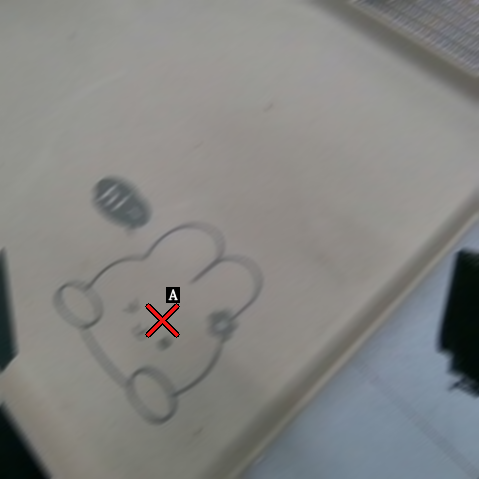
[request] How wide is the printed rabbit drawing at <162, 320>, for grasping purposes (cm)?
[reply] 7.0
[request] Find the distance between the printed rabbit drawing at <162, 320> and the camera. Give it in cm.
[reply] 17.4
